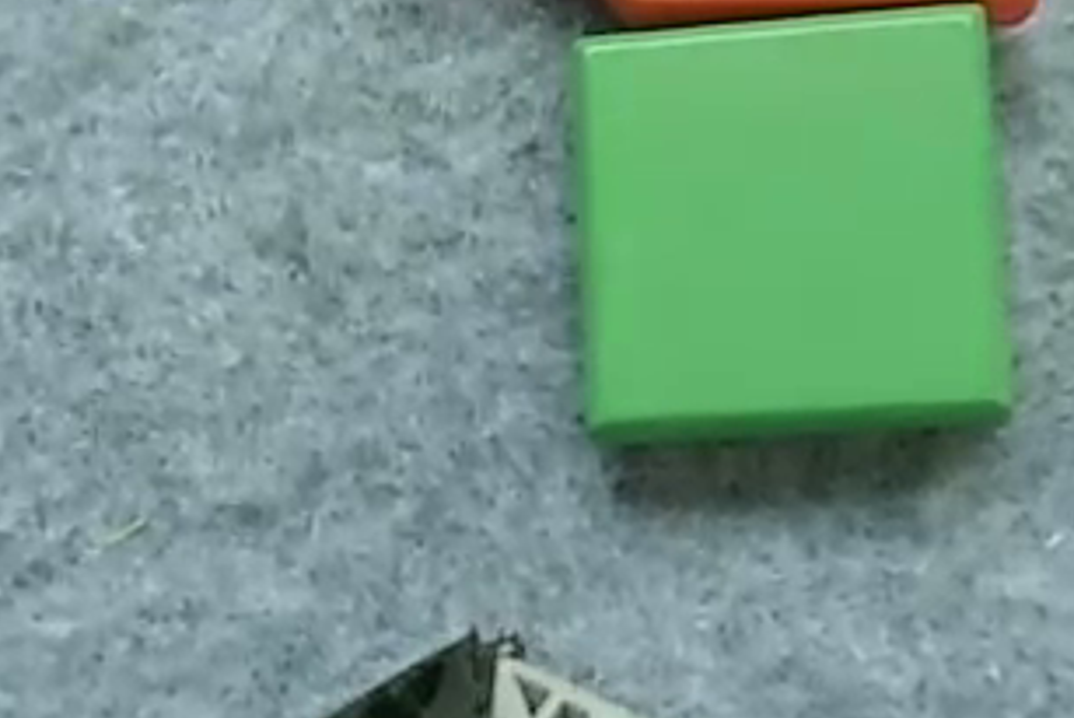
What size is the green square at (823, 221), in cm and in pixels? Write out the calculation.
Physical size ~ 3.4 cm
Endpoints: (583, 235), (1002, 212)
Apparent size = sqrt((1002 - 583)**2 + (235 - 212)**2) = 420 px
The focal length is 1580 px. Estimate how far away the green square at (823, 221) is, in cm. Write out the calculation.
Depth = focal length * physical size / apparent size = 1580 * 3.4 / 420 = 12.8 cm
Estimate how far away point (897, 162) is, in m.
0.129
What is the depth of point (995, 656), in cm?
13.3
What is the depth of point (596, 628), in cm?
13.8
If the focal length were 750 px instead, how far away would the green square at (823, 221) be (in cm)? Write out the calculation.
Depth = focal length * physical size / apparent size = 750 * 3.4 / 420 = 6.1 cm
